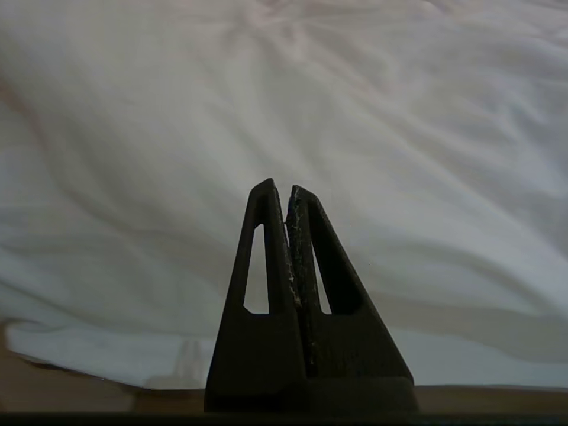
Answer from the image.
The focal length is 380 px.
Prompt: What depth would a depth sensor at the camera report for the duvet @ (351, 118)? Tell me briefly.
Response: Somewhere near 31.9 cm.

Prompt: What's the depth to the spot at (265, 120)? Tell me briefly.
Response: Around 31.4 cm.

Prompt: What's the range from the camera to the spot at (388, 62)? Tell me briefly.
Response: It's 41.5 cm away.

Prompt: In this picture, how far from the camera is the spot at (410, 72)? Tell me briefly.
Response: Looks like 40.6 cm.

Prompt: Depth estimate for the spot at (473, 135), please. Tell me briefly.
Response: I'd say 34.9 cm.

